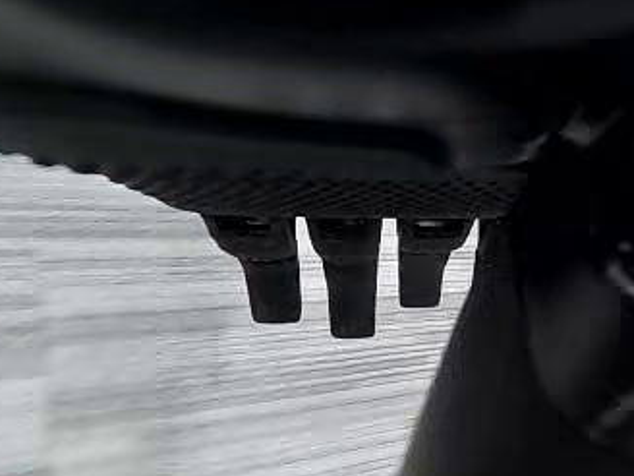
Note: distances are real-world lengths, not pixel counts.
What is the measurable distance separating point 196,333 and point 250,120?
1.862ft

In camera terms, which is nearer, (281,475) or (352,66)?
(352,66)

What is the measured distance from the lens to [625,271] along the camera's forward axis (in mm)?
54

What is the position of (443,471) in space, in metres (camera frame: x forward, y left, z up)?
(0.070, -0.016, -0.029)

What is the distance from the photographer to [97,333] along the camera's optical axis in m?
0.599

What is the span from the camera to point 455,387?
6.9 cm

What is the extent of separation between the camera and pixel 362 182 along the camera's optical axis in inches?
3.01

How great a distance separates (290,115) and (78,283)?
58.8 cm

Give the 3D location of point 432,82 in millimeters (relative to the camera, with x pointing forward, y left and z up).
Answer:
(56, -11, 15)

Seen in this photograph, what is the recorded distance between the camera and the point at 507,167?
0.207 ft

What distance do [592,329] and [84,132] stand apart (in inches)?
2.21

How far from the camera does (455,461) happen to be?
68 mm

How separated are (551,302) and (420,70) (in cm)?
2.6

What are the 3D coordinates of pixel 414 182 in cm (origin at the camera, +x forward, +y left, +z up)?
(7.2, -1.2, 0.7)

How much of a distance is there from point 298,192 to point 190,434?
55.8 cm

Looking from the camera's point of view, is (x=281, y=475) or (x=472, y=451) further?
(x=281, y=475)

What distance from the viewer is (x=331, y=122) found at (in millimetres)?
62

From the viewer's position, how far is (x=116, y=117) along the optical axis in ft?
0.217

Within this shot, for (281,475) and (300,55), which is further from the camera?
(281,475)

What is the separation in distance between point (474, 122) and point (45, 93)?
4.2 cm

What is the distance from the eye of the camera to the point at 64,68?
6.3 centimetres
